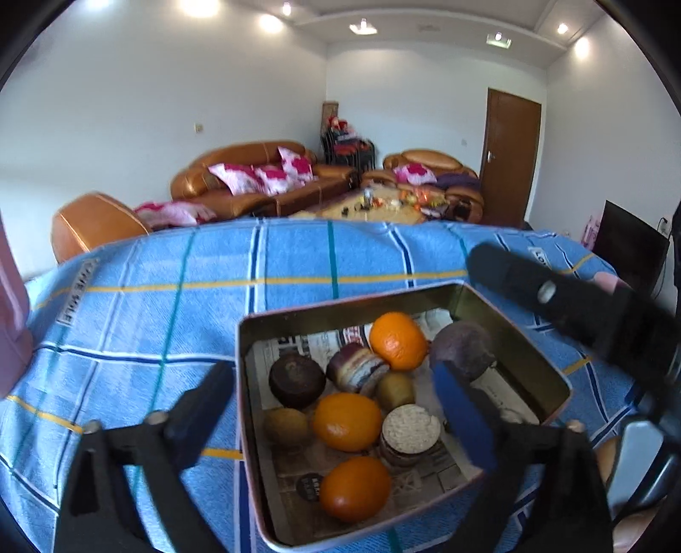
As far as I can tell, the spot at (466, 236) is 28.7 cm from the camera.
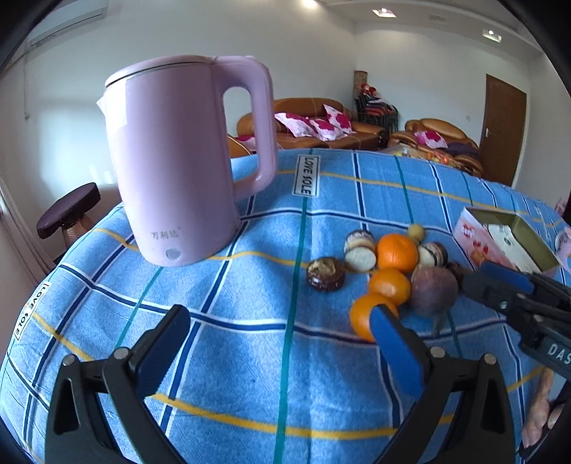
As far as I can tell, the spot at (444, 201) is 28.3 cm from the camera.
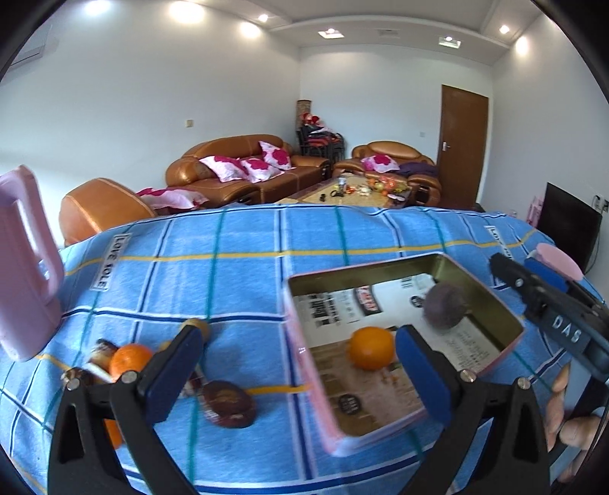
As far as I can tell, the spot at (372, 107) is 324.7 cm from the camera.
